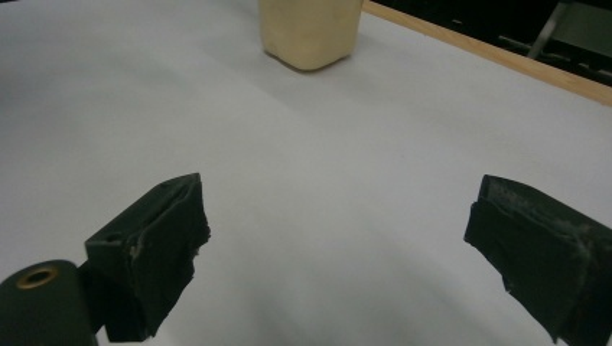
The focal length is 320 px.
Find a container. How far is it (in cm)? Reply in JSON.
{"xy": [311, 28], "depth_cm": 28.0}
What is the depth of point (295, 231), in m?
0.192
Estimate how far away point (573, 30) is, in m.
1.292
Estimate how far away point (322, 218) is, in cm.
19.9
